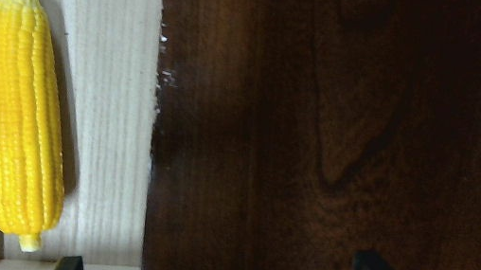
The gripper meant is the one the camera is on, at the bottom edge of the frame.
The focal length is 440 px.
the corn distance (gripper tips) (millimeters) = 180
